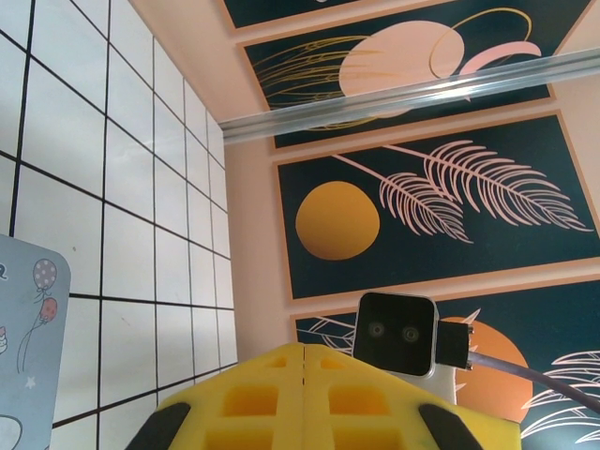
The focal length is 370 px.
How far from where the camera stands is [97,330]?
13.58 inches

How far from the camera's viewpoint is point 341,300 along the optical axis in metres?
0.759

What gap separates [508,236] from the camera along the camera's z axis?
2.400 ft

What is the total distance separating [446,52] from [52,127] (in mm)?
696

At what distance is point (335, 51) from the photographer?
691mm

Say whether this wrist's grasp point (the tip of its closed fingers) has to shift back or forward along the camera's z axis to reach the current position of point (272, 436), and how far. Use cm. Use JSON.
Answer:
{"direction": "back", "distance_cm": 3.7}

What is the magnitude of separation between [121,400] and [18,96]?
0.288 metres

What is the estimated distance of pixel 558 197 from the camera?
2.402 ft

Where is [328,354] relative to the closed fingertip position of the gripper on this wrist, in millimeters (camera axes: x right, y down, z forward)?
(5, -5, -10)

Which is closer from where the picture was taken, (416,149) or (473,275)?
(473,275)

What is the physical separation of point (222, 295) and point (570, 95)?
0.829m

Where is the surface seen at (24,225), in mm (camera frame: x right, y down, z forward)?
(-211, -1, 283)

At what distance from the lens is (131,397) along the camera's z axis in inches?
14.87

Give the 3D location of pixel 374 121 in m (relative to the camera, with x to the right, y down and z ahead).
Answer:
(0.174, -0.240, 0.842)

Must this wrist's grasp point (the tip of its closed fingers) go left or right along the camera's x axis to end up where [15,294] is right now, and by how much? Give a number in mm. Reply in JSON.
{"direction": "left", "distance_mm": 143}

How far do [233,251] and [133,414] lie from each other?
1.407 feet

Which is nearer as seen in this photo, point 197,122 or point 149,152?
point 149,152

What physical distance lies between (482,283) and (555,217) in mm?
195

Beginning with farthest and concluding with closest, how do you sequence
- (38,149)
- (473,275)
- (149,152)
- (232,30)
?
(473,275), (232,30), (149,152), (38,149)

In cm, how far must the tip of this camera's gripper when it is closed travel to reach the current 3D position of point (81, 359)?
30.5

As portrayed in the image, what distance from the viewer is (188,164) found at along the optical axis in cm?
61.9

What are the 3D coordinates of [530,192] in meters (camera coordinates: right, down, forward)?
(0.469, -0.070, 0.744)

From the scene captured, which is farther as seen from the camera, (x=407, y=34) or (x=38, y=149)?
(x=407, y=34)

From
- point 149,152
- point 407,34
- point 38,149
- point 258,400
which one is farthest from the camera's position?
point 407,34

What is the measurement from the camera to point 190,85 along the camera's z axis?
68.2cm

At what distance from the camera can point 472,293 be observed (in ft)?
2.357

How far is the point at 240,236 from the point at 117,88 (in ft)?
1.372
